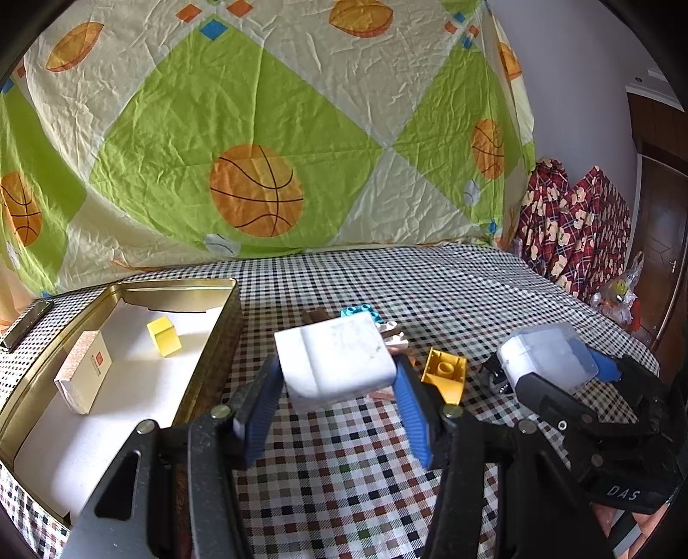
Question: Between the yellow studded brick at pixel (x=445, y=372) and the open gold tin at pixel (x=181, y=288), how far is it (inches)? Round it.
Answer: Roughly 12 in in a straight line.

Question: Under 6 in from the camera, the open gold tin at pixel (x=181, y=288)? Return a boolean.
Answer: false

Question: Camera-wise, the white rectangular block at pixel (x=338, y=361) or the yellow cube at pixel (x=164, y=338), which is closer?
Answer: The white rectangular block is closest.

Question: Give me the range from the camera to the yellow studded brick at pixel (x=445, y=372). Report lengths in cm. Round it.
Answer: It's roughly 18 cm from the lens.

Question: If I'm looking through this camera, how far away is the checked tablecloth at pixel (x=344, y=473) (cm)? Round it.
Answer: It's 14 cm away.

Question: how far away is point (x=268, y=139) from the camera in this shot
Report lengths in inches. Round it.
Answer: Estimated at 14 in.

